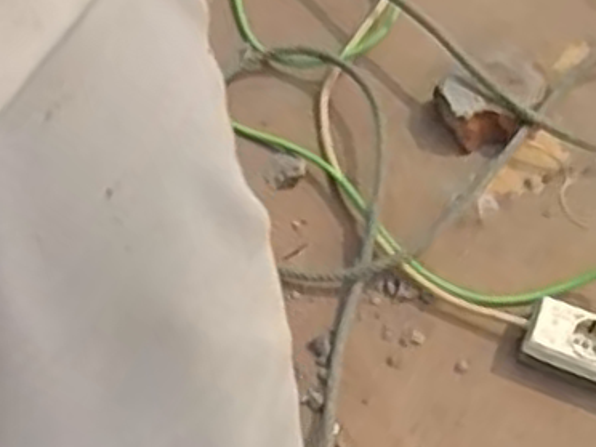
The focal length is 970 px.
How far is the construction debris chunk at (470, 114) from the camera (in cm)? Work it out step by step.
Endpoints: (434, 87), (508, 142)
True span ≈ 9.5 cm
Span in pixels = √((508 − 434)² + (142 − 87)²) = 92 px
Distance = focal length × true span ÷ span in pixels = 970 × 9.5 ÷ 92 = 100.2 cm
